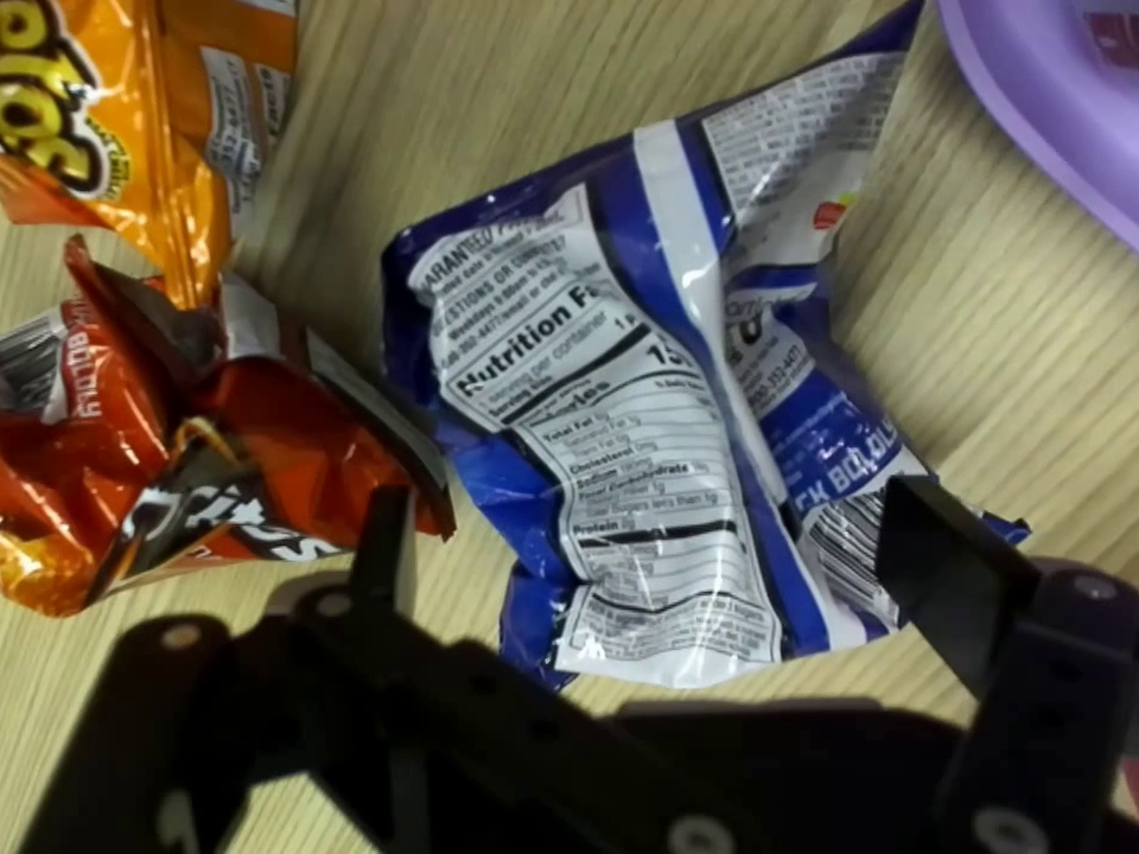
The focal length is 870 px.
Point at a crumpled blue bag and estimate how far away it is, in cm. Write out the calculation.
Pixel: (643, 402)
Edges: (628, 133), (849, 646)
Apparent size = √((849 - 628)² + (646 - 133)²) = 559 px
Actual size ≈ 11.3 cm
Depth = focal length · actual size / apparent size = 870 · 11.3 / 559 = 17.6 cm
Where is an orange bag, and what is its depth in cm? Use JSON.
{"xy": [157, 129], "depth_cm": 16.7}
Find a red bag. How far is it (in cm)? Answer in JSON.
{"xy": [87, 463], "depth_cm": 21.2}
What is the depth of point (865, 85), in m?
0.147
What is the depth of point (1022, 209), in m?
0.193
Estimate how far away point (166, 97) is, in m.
0.167
